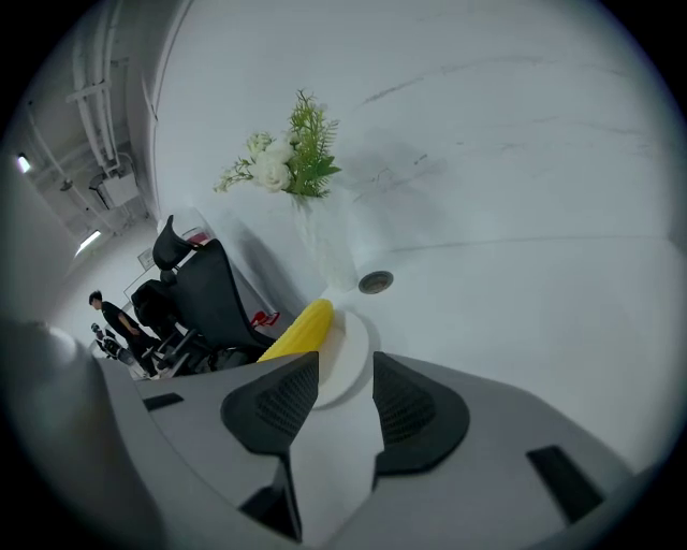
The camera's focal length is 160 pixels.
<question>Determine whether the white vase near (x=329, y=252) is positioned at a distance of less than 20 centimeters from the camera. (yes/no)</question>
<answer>no</answer>
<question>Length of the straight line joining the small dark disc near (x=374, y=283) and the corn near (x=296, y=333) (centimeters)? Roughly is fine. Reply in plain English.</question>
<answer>Just about 17 centimeters.</answer>
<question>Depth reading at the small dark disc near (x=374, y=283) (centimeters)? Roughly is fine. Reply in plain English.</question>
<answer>Depth: 31 centimeters.</answer>
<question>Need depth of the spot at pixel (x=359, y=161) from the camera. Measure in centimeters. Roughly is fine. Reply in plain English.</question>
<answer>Roughly 30 centimeters from the viewpoint.</answer>
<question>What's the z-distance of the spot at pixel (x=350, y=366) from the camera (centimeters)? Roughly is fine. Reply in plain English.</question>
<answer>It's 19 centimeters away.</answer>
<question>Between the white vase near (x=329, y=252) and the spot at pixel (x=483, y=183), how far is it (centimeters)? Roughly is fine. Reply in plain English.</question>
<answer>The distance is about 31 centimeters.</answer>
